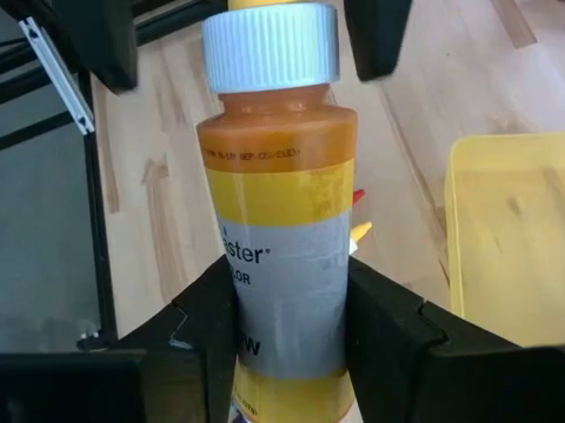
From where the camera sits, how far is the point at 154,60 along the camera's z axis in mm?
522

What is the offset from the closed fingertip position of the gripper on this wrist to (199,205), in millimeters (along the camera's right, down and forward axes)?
(-103, -25, 343)

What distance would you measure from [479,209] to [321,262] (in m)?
0.368

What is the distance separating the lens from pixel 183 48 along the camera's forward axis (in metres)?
0.517

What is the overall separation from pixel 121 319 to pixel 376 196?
0.322 m

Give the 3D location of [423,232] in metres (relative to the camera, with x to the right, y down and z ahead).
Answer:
(0.142, 0.021, 0.398)

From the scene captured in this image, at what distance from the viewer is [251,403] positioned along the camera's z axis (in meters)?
0.093

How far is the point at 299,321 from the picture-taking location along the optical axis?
8.1cm

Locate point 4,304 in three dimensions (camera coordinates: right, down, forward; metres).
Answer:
(-1.097, 0.370, 1.422)

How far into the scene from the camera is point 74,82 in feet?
1.731

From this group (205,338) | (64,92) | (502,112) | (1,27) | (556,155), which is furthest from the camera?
(1,27)

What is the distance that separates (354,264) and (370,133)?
35.8 centimetres

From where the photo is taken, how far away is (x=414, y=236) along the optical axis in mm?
398

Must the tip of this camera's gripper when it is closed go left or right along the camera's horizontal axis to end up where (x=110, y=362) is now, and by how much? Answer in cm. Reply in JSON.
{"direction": "left", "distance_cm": 1.9}

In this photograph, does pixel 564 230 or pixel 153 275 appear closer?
pixel 564 230

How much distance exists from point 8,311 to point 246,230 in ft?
5.737

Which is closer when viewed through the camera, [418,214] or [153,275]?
[418,214]

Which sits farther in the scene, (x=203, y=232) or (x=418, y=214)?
(x=203, y=232)

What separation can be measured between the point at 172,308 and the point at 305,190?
34 mm

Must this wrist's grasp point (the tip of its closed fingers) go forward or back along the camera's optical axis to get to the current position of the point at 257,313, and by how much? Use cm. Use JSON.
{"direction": "back", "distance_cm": 2.8}

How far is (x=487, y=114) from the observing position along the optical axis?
16.32 inches

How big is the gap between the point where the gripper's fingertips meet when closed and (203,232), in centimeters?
34.7

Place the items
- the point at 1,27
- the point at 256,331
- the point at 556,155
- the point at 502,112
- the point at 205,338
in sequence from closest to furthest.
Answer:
the point at 205,338 < the point at 256,331 < the point at 556,155 < the point at 502,112 < the point at 1,27

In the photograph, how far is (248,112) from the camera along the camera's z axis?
0.070 m

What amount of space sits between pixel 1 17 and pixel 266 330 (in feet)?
8.096

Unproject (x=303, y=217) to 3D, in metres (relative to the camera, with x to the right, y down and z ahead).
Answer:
(0.004, 0.001, 0.073)

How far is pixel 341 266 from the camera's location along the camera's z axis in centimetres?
8.2
